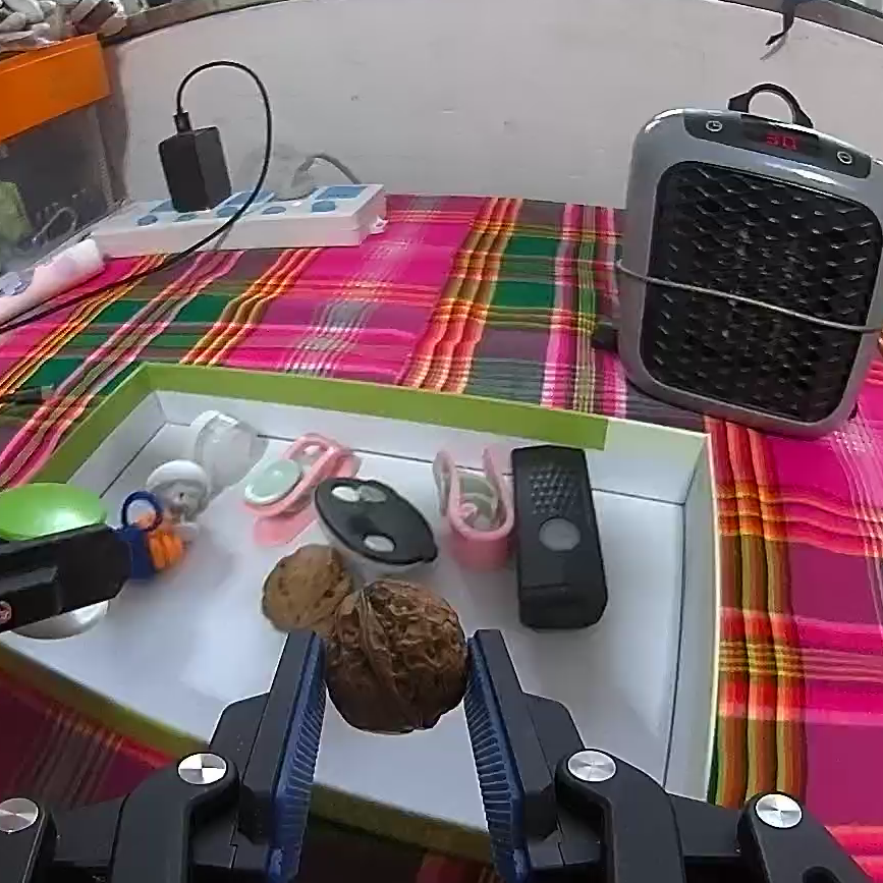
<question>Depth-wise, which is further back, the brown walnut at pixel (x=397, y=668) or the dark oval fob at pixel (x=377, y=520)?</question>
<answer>dark oval fob</answer>
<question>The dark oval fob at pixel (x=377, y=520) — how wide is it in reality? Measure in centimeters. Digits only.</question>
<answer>4.7</answer>
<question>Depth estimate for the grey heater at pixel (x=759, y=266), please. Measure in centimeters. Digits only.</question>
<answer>19.7</answer>
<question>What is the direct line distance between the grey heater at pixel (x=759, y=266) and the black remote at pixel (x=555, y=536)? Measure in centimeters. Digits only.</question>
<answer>13.4</answer>
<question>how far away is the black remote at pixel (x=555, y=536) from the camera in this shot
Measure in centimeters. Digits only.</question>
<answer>18.9</answer>
